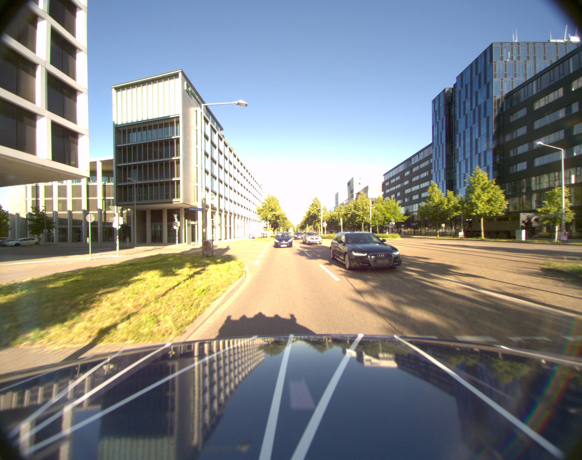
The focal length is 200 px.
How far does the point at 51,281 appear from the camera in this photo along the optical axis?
25.3 feet

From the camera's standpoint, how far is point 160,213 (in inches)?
1646

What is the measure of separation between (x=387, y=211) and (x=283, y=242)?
167 feet

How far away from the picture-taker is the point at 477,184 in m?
30.7

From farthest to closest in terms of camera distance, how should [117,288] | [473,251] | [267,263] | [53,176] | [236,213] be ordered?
[236,213] → [53,176] → [473,251] → [267,263] → [117,288]

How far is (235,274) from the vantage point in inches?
312

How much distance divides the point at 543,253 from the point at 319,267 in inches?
557

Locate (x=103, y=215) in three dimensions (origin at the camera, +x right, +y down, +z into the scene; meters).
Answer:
(-40.60, -3.65, 43.89)

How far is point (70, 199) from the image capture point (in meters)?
45.6

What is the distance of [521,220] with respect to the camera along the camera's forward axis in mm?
28225

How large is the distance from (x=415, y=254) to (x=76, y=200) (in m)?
72.7

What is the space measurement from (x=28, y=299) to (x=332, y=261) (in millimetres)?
10774

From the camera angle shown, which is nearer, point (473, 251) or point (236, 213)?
point (473, 251)

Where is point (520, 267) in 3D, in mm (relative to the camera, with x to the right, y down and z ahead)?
(8895, 1376, 7957)

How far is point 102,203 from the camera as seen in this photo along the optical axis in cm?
4377

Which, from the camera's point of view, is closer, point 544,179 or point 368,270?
point 368,270

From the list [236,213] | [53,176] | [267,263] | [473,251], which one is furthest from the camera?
[236,213]

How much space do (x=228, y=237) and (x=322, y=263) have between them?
46.0 meters

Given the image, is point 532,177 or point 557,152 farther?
point 532,177

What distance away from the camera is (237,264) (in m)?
9.55

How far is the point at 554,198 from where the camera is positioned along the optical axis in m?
22.5

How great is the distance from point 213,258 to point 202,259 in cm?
61

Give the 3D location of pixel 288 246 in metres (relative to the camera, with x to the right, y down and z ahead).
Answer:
(-0.33, 1.36, 19.22)
